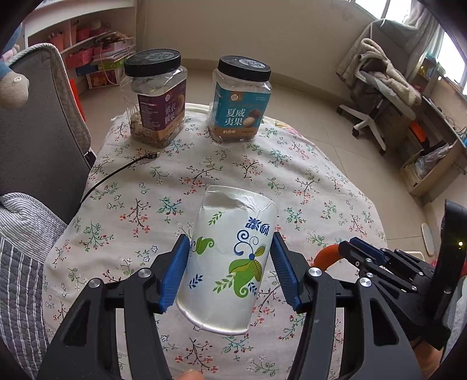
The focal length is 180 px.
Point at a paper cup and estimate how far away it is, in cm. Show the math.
Position in the image: (235, 221)
Opposite edges: (190, 251), (264, 270)
Apparent size = √((264 − 190)² + (270 − 251)²) = 76 px
True size ≈ 4.6 cm
Depth = focal length × true size / apparent size = 180 × 4.6 / 76 = 10.9 cm
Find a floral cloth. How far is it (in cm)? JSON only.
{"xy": [133, 218], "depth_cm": 23.4}
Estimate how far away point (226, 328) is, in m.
0.08
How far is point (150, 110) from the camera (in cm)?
23.9
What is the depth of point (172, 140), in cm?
32.7
